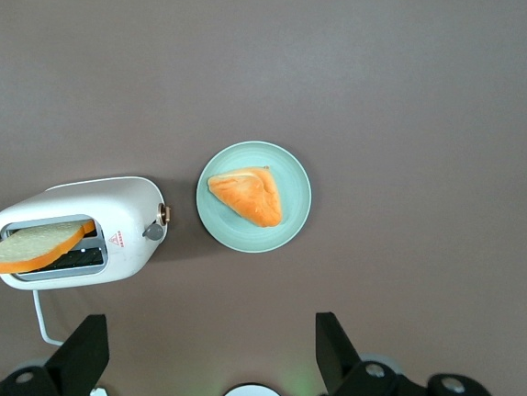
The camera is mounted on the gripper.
The left-right offset of the toaster button near (151, 231) with respect to the end effector is eleven centimetres to the left.
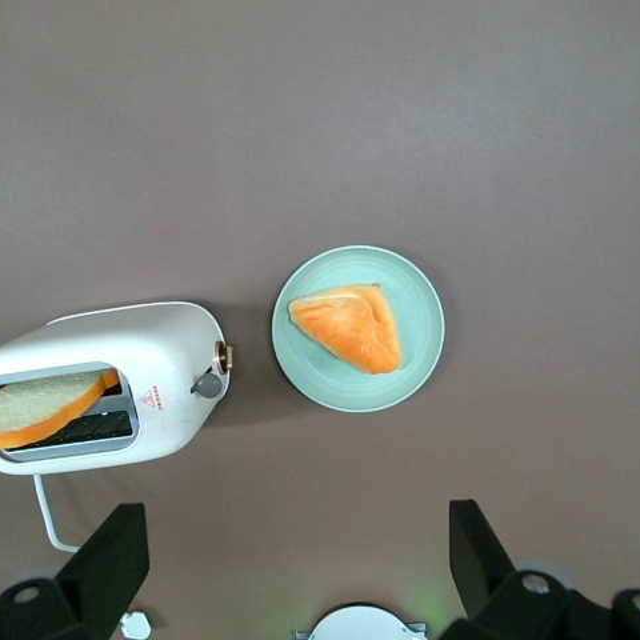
The left-right offset of the toaster with respect to the end effector is fifteen centimetres to the left.
